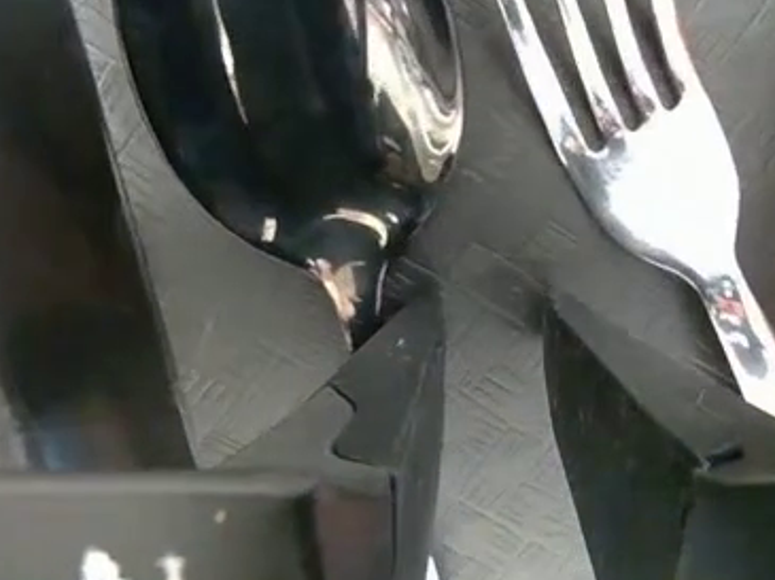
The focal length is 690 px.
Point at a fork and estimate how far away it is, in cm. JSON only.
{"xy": [652, 168], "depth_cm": 10.6}
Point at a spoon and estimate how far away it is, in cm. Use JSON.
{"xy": [285, 5], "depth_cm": 8.6}
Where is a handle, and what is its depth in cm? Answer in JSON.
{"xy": [767, 377], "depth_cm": 11.5}
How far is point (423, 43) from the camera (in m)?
0.093
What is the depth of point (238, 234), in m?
0.095
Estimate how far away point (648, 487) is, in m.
0.066
